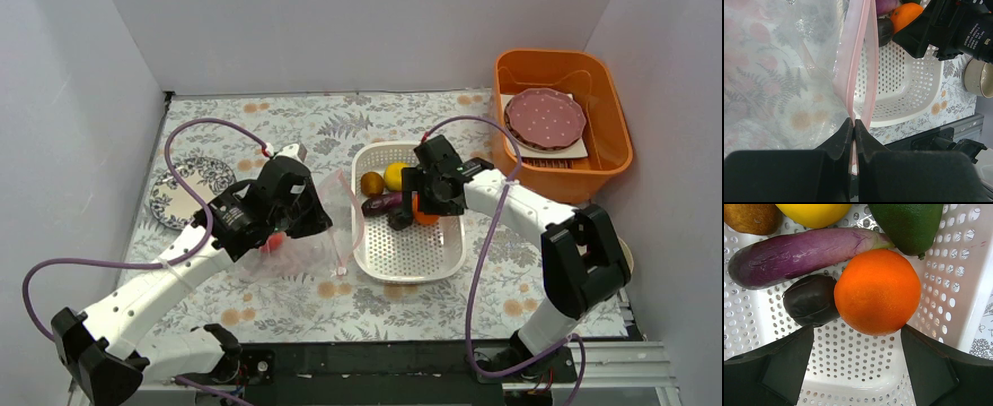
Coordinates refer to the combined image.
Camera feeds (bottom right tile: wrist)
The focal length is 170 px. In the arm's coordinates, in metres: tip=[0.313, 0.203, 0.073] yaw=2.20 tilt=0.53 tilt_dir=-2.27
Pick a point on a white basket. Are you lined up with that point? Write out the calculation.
White basket: at (963, 267)
Where the gripper would land: (857, 328)
Error right in the picture ≈ 0.073 m
Error up in the picture ≈ 0.057 m
Picture right, in the arm's axes = (cos(yaw), sin(yaw)) = (cos(2.20), sin(2.20)) = (-0.589, 0.808)
Picture up, in the arm's axes = (-sin(yaw), cos(yaw)) = (-0.808, -0.589)
Move = error right × picture right + error up × picture up = 0.073 × (-0.589, 0.808) + 0.057 × (-0.808, -0.589) = (-0.089, 0.025) m
Target = tip + move = (0.313, 0.203) + (-0.089, 0.025) = (0.224, 0.228) m
Length of the move = √((-0.089)² + 0.025²) = 0.092 m
Lined up (within 0.02 m)? 0.092 ≥ 0.02, so no
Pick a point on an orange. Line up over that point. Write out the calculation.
Orange: at (877, 292)
Where the gripper would land: (857, 328)
Error right in the picture ≈ 0.017 m
Error up in the picture ≈ 0.038 m
Picture right, in the arm's axes = (cos(yaw), sin(yaw)) = (cos(2.20), sin(2.20)) = (-0.589, 0.808)
Picture up, in the arm's axes = (-sin(yaw), cos(yaw)) = (-0.808, -0.589)
Move = error right × picture right + error up × picture up = 0.017 × (-0.589, 0.808) + 0.038 × (-0.808, -0.589) = (-0.041, -0.009) m
Target = tip + move = (0.313, 0.203) + (-0.041, -0.009) = (0.272, 0.194) m
Length of the move = √((-0.041)² + (-0.009)²) = 0.042 m
Lined up already (within 0.02 m)? 0.042 ≥ 0.02, so no
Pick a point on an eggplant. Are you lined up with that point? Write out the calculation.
Eggplant: at (799, 254)
Where the gripper would land: (857, 328)
Error right in the picture ≈ -0.053 m
Error up in the picture ≈ 0.062 m
Picture right, in the arm's axes = (cos(yaw), sin(yaw)) = (cos(2.20), sin(2.20)) = (-0.589, 0.808)
Picture up, in the arm's axes = (-sin(yaw), cos(yaw)) = (-0.808, -0.589)
Move = error right × picture right + error up × picture up = -0.053 × (-0.589, 0.808) + 0.062 × (-0.808, -0.589) = (-0.019, -0.079) m
Target = tip + move = (0.313, 0.203) + (-0.019, -0.079) = (0.294, 0.124) m
Length of the move = √((-0.019)² + (-0.079)²) = 0.081 m
Lined up (within 0.02 m)? 0.081 ≥ 0.02, so no
